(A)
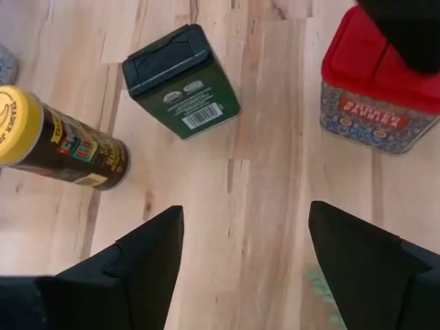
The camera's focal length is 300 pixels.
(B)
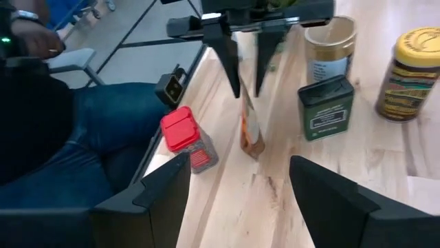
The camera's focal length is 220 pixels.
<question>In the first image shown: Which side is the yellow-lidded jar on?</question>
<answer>left</answer>
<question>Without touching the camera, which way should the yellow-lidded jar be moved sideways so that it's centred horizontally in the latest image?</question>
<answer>left</answer>
